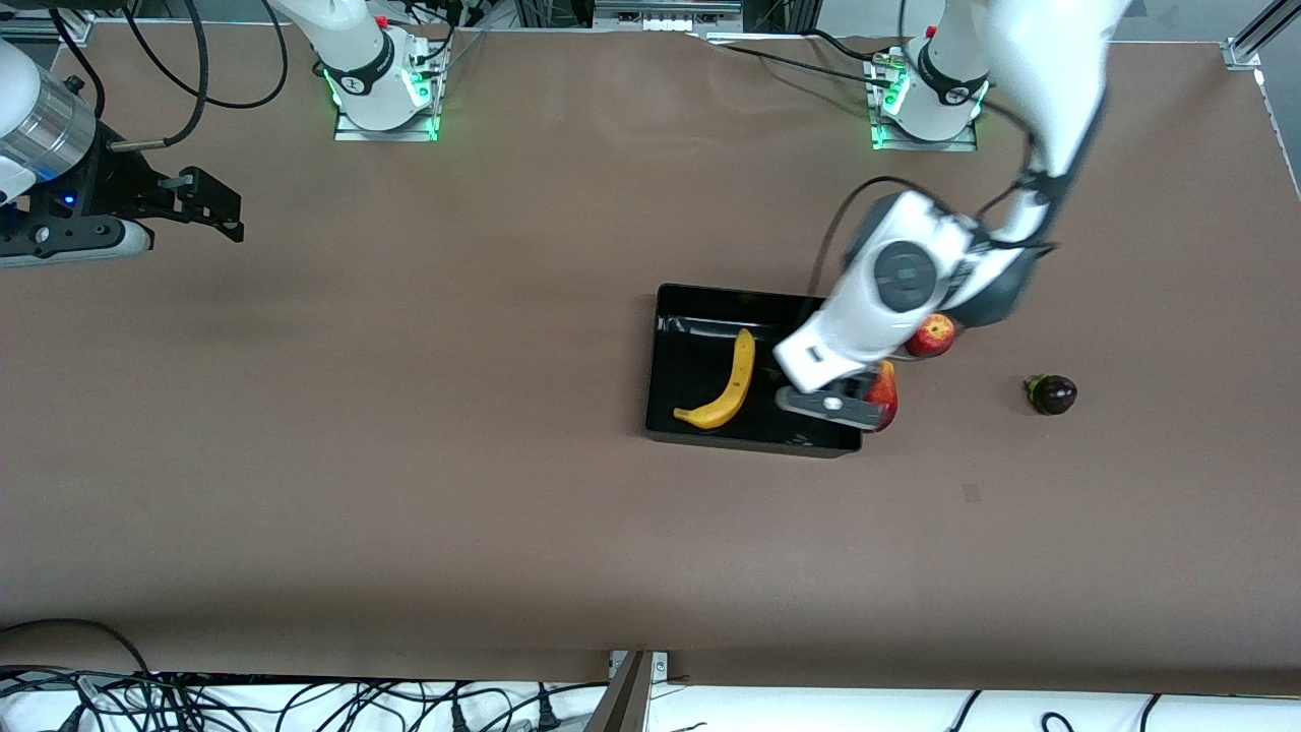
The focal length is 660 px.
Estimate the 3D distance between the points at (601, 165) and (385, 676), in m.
0.91
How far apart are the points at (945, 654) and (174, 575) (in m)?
1.16
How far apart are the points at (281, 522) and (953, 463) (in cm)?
106.5
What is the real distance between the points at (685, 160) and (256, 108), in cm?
83.4
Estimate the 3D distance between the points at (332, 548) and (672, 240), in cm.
74.9
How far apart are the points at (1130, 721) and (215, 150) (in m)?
1.78
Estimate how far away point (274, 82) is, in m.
1.30
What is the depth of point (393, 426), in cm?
107.7
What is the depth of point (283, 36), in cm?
132.7
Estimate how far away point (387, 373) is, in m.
1.11
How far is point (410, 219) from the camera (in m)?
1.20
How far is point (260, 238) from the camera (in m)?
1.19
